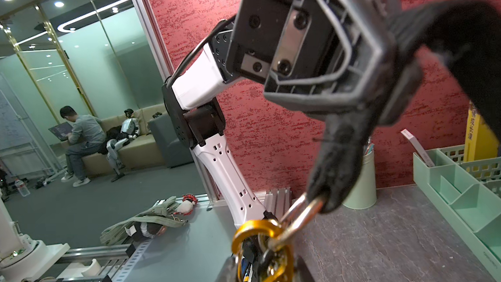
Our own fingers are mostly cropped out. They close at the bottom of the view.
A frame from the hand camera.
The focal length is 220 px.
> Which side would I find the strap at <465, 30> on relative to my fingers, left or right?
Right.
